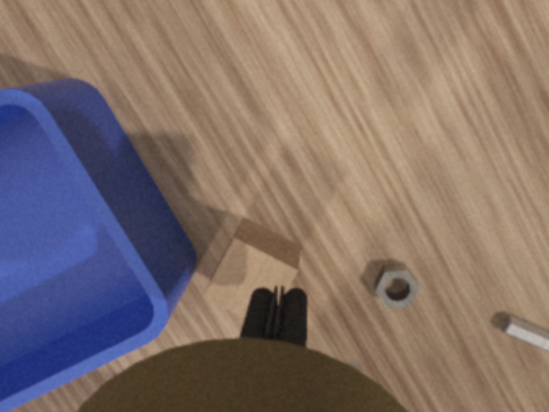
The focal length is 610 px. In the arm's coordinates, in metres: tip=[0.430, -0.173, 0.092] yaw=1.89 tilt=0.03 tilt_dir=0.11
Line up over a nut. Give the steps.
Nut: at (400, 296)
Going straight down, the gripper lands at: (285, 278)
Error right in the image ≈ 0.038 m
Error up in the image ≈ -0.014 m
Image right, in the arm's axes = (cos(yaw), sin(yaw)) = (cos(1.89), sin(1.89)) = (-0.314, 0.949)
Image up, in the arm's axes = (-sin(yaw), cos(yaw)) = (-0.949, -0.314)
Move = error right × image right + error up × image up = 0.038 × (-0.314, 0.949) + (-0.014) × (-0.949, -0.314) = (0.001, 0.040) m
New position = tip + move = (0.430, -0.173) + (0.001, 0.040) = (0.431, -0.133) m
Distance to move = √(0.001² + 0.040²) = 0.040 m
Lined up before the move (within 0.02 m)? 0.040 ≥ 0.02, so no
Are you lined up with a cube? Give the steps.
Cube: at (253, 267)
Going straight down, the gripper lands at: (285, 278)
Error right in the image ≈ -0.009 m
Error up in the image ≈ 0.003 m
Image right, in the arm's axes = (cos(yaw), sin(yaw)) = (cos(1.89), sin(1.89)) = (-0.314, 0.949)
Image up, in the arm's axes = (-sin(yaw), cos(yaw)) = (-0.949, -0.314)
Move = error right × image right + error up × image up = -0.009 × (-0.314, 0.949) + 0.003 × (-0.949, -0.314) = (0.000, -0.009) m
New position = tip + move = (0.430, -0.173) + (0.000, -0.009) = (0.430, -0.182) m
Distance to move = √(0.000² + (-0.009)²) = 0.009 m
Lined up (within 0.02 m)? 0.009 < 0.02, so yes
